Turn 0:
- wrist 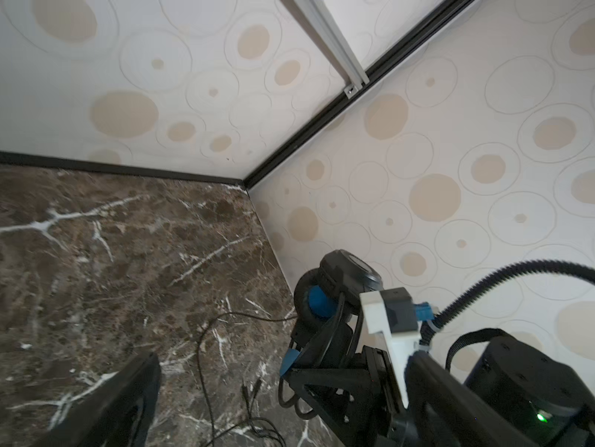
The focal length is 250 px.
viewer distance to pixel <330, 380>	25cm
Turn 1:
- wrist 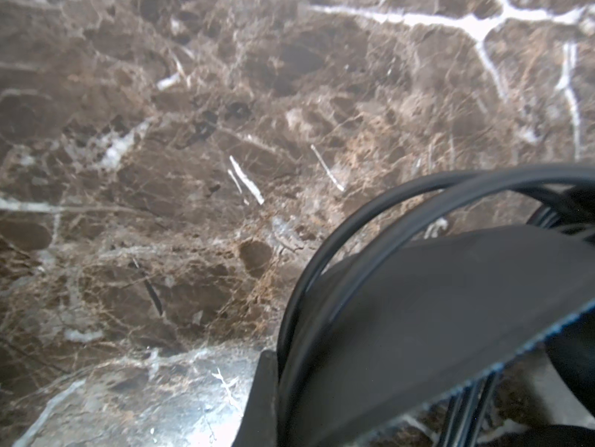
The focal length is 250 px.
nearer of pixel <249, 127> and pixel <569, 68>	Pixel <249, 127>
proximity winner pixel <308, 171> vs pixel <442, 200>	Pixel <442, 200>
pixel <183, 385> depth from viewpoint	11cm
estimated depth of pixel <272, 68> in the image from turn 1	13cm
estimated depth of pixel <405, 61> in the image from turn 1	14cm
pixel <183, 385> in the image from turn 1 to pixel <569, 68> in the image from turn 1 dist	28cm
